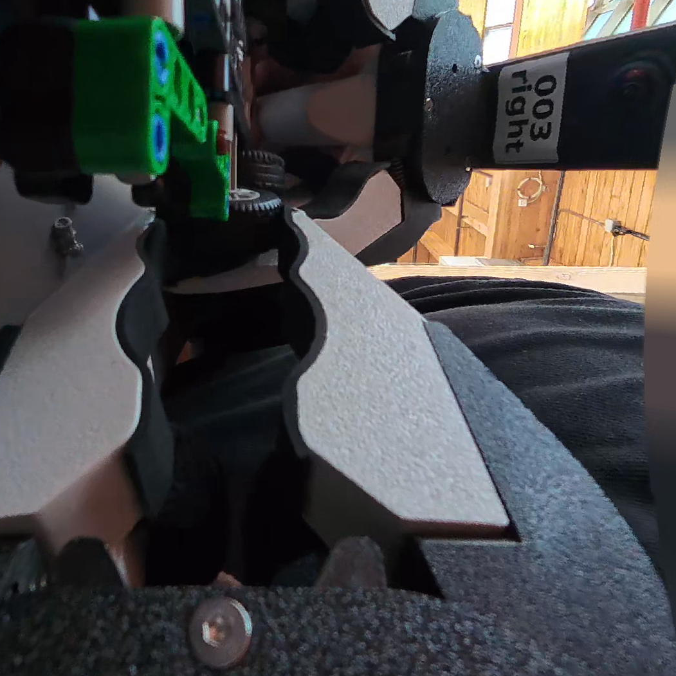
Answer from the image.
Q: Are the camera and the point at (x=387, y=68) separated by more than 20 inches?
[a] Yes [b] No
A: [b]
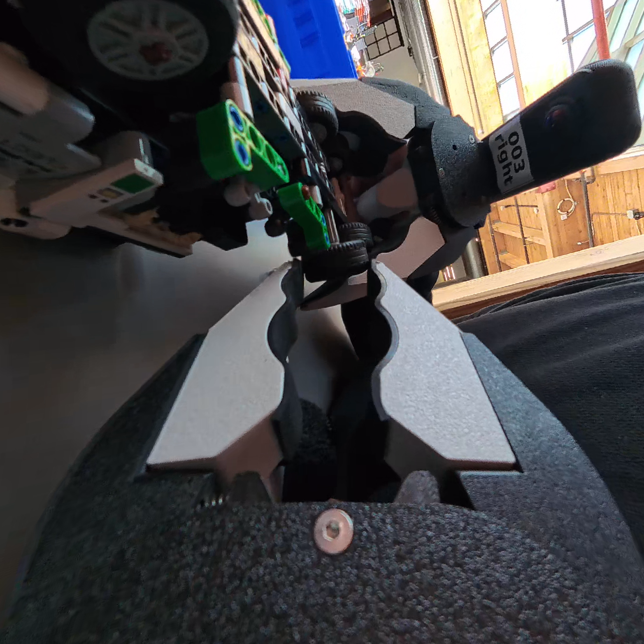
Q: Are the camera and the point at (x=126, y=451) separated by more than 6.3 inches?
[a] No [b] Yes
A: [a]
